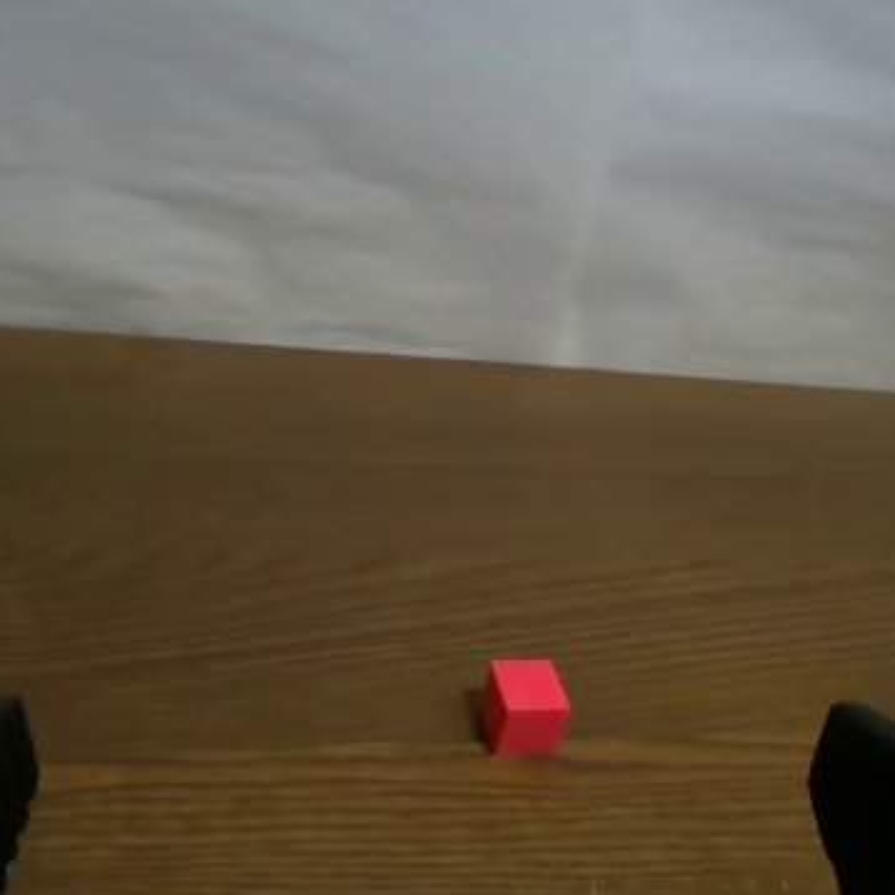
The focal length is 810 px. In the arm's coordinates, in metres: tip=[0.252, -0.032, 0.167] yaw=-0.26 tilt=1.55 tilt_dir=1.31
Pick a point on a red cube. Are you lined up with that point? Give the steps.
Red cube: at (526, 701)
Spot straight below the gripper: below the picture
Error right in the picture: about 0.057 m
Error up in the picture: about 0.165 m
Picture right, in the arm's axes = (cos(yaw), sin(yaw)) = (cos(-0.26), sin(-0.26)) = (0.966, -0.257)
Picture up, in the arm's axes = (-sin(yaw), cos(yaw)) = (0.257, 0.966)
Move = error right * picture right + error up * picture up = 0.057 * (0.966, -0.257) + 0.165 * (0.257, 0.966) = (0.097, 0.145) m
New position = tip + move = (0.252, -0.032) + (0.097, 0.145) = (0.349, 0.113) m
Distance to move = sqrt(0.097^2 + 0.145^2) = 0.174 m
Lined up (within 0.02 m)? 0.174 >= 0.02, so no
